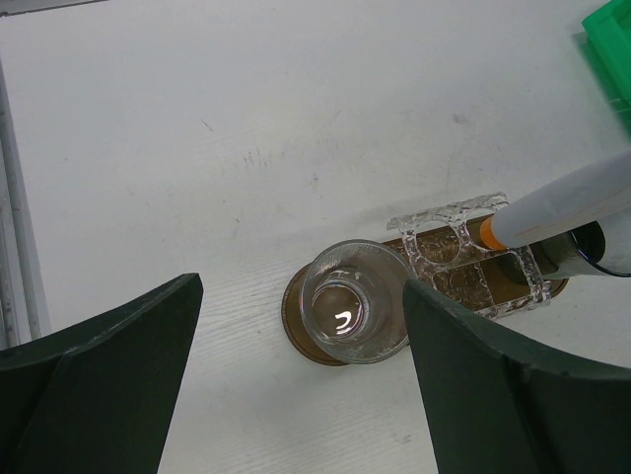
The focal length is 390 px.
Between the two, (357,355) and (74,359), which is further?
(357,355)

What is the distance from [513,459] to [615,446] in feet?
0.085

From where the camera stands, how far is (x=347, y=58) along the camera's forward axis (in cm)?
46.7

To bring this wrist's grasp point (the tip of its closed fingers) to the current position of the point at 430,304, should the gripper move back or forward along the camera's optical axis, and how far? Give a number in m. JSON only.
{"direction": "back", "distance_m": 0.034}

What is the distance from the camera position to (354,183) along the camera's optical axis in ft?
1.401

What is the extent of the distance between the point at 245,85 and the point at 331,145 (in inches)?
4.82

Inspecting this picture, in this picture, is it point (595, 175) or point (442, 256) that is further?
point (442, 256)

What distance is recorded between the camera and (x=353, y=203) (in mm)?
421

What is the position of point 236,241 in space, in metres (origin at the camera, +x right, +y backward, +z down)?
(-0.079, -0.396, 0.000)

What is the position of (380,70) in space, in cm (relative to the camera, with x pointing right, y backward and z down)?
(8.1, -46.8, -20.7)

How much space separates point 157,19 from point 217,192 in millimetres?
231

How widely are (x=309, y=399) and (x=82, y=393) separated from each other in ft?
1.034

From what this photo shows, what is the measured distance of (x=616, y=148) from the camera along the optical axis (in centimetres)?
47.6

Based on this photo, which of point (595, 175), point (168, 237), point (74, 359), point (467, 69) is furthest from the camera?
point (467, 69)

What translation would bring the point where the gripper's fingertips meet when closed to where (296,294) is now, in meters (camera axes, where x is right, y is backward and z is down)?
(-0.011, -0.208, 0.032)

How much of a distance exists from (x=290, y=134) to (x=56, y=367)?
392mm

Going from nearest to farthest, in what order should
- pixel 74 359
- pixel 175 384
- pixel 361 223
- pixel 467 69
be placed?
pixel 74 359, pixel 175 384, pixel 361 223, pixel 467 69

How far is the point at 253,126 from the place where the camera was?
431 millimetres

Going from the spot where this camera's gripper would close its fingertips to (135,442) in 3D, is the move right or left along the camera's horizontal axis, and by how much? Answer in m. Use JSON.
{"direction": "left", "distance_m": 0.041}

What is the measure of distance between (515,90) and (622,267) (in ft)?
0.906

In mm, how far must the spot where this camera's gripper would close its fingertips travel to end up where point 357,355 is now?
130

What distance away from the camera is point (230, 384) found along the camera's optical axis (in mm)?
362

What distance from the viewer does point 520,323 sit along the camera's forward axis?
0.406 meters

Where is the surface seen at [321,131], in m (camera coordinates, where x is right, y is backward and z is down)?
(0.010, -0.439, -0.124)

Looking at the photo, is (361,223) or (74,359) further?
(361,223)

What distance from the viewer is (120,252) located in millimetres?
381

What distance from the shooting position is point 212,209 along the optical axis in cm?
40.2
